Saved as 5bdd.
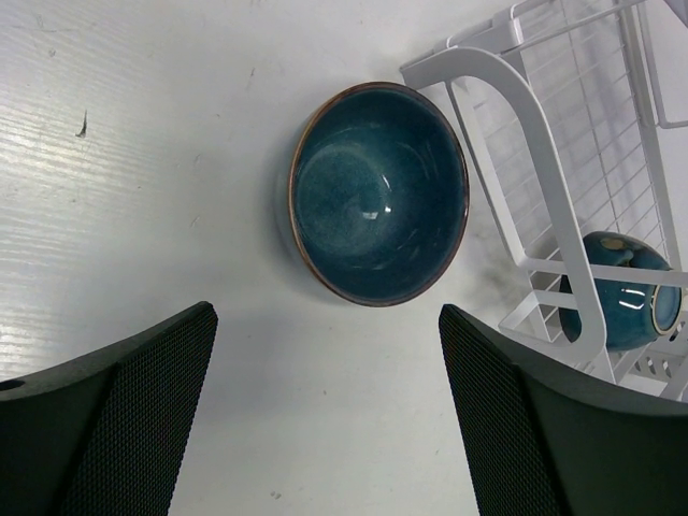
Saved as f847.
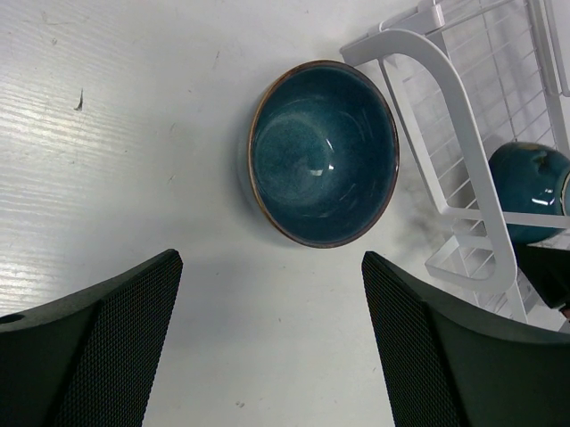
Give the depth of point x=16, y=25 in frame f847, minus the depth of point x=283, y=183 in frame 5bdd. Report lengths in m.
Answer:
-0.081 m
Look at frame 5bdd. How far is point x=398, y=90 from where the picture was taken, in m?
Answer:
0.265 m
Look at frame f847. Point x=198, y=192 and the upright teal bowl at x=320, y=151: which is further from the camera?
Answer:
the upright teal bowl at x=320, y=151
